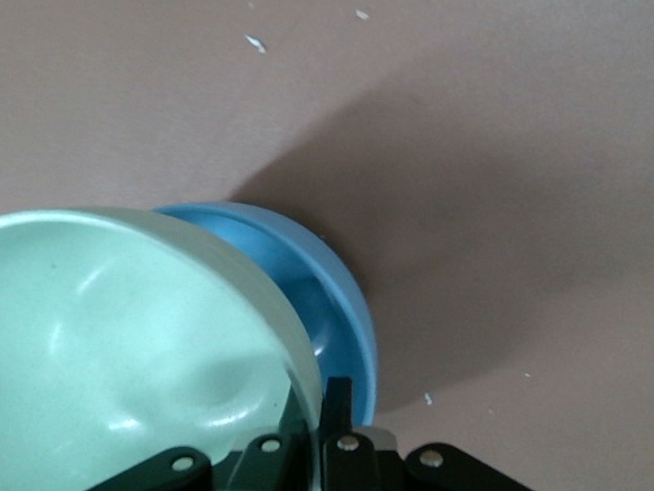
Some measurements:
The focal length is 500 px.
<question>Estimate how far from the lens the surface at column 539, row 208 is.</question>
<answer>0.193 meters</answer>
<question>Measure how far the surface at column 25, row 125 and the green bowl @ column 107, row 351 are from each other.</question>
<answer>0.136 meters</answer>
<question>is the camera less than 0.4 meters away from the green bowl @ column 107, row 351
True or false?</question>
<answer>true</answer>
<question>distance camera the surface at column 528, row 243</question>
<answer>0.198 meters</answer>
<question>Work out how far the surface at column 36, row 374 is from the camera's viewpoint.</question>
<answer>0.183 meters</answer>
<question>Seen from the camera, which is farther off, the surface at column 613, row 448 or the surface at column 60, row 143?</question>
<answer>the surface at column 60, row 143</answer>
